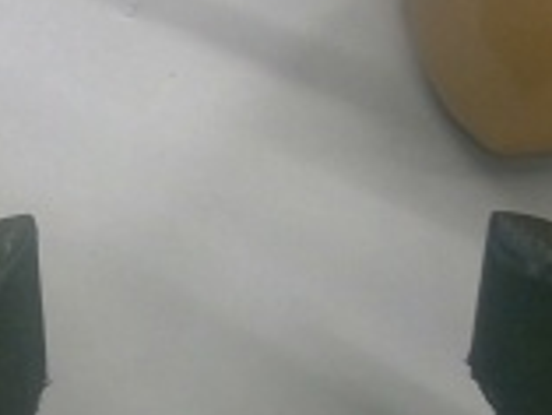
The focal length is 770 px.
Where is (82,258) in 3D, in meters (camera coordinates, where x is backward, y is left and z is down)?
(-0.145, 0.038, 0.010)

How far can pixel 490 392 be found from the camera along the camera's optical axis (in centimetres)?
9.8

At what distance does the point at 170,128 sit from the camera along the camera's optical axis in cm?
16.2

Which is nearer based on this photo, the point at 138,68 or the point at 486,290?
the point at 486,290

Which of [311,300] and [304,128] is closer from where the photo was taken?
[311,300]

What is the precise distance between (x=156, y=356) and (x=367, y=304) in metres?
0.039

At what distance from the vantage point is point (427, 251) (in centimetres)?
14.3

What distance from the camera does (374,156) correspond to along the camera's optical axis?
156 millimetres

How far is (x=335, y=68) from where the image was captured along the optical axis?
169 mm

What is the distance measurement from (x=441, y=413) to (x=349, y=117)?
0.064 m

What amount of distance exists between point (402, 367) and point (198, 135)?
0.210 ft

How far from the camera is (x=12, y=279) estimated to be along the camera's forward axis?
8.6 cm

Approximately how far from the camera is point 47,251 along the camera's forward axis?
0.147 m

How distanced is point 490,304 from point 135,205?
78 mm

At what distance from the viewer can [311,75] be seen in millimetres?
168

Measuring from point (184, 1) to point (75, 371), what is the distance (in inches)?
3.68

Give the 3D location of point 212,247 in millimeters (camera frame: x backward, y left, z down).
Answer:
(-145, 12, 8)

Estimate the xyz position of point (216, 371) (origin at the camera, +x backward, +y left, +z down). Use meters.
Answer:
(-0.132, 0.011, 0.029)

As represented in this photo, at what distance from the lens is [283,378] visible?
13.1 cm

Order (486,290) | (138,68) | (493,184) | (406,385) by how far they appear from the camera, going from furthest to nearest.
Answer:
1. (138,68)
2. (493,184)
3. (406,385)
4. (486,290)

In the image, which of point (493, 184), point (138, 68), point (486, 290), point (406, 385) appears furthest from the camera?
point (138, 68)

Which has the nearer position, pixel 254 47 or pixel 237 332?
pixel 237 332
